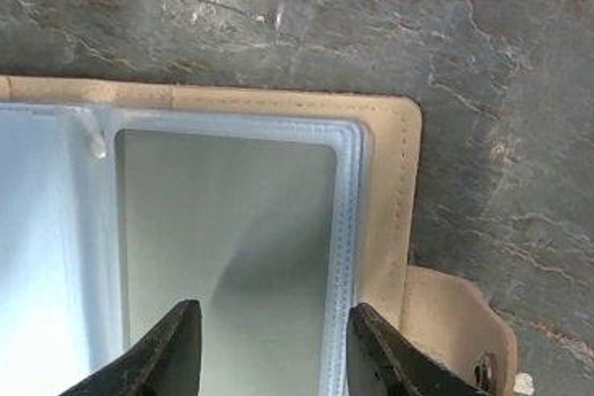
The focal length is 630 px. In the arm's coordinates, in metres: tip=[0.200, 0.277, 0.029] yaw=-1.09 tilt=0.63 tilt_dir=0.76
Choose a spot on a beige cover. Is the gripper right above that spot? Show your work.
Beige cover: at (438, 309)
Spot straight below the gripper: (282, 296)
Offset right in the picture ≈ 0.039 m
Offset up in the picture ≈ -0.002 m
Picture right, in the arm's axes = (cos(yaw), sin(yaw)) = (cos(-1.09), sin(-1.09)) = (0.462, -0.887)
Picture up, in the arm's axes = (-sin(yaw), cos(yaw)) = (0.887, 0.462)
Move = offset right × picture right + offset up × picture up = 0.039 × (0.462, -0.887) + (-0.002) × (0.887, 0.462) = (0.016, -0.036) m
Goal = tip + move = (0.200, 0.277) + (0.016, -0.036) = (0.216, 0.241) m
Distance to move = √(0.016² + (-0.036)²) = 0.039 m
Lined up (within 0.02 m)? 0.039 ≥ 0.02, so no
